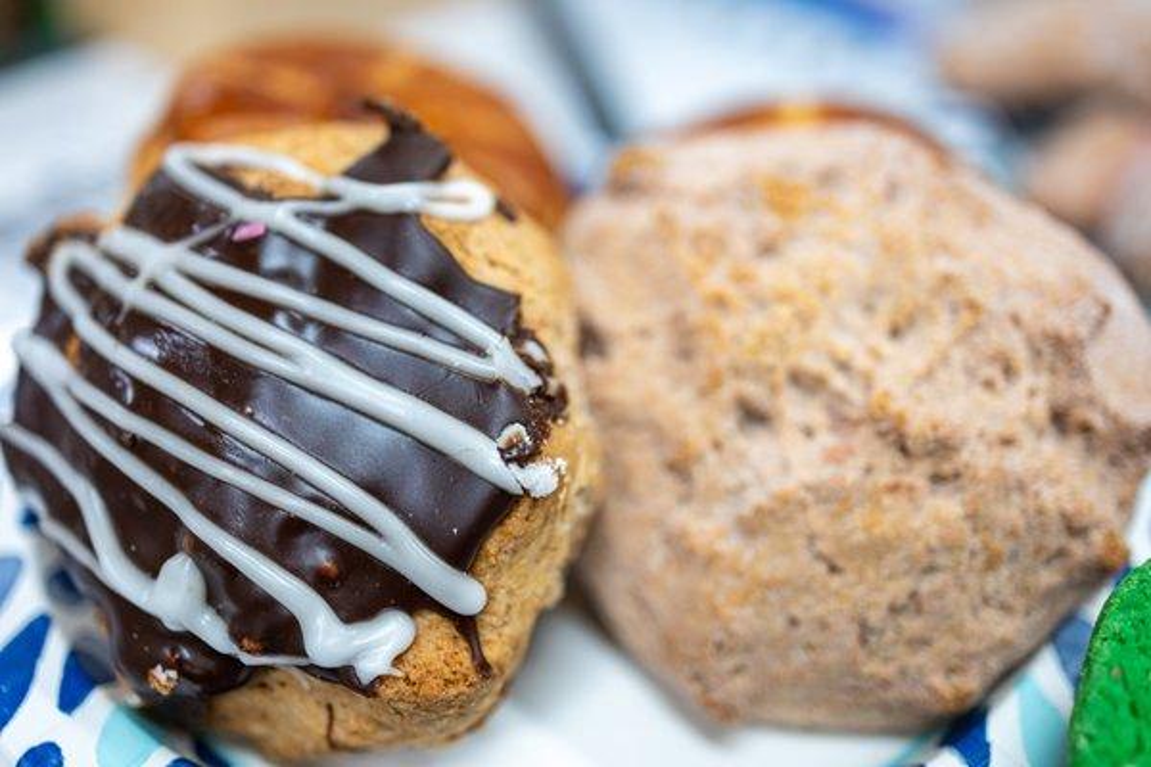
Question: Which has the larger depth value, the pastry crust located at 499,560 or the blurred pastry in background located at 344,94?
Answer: As for the pastry crust located at 499,560 and the blurred pastry in background located at 344,94, the farther away is the blurred pastry in background.

